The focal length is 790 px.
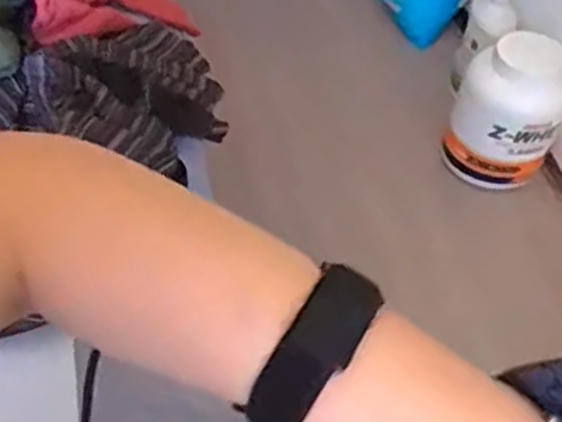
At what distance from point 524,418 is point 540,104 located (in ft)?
4.057

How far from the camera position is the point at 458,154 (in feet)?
5.110

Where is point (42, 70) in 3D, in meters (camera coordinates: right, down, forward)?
(-0.260, -0.152, 0.833)

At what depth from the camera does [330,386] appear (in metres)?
0.277

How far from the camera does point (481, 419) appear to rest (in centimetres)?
28.9

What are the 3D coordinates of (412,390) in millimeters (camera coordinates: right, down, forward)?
(45, 63, 284)

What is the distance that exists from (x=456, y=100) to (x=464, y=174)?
0.143 m

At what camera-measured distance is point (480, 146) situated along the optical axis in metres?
1.518

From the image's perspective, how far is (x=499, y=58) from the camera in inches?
58.43

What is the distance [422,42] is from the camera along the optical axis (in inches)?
74.34

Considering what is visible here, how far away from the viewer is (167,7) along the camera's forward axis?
1.098m

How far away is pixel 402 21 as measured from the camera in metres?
1.863

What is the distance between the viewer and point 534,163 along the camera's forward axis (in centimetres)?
156.8

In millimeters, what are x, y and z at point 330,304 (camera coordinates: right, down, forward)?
(16, 33, 283)

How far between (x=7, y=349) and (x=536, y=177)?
1181 millimetres
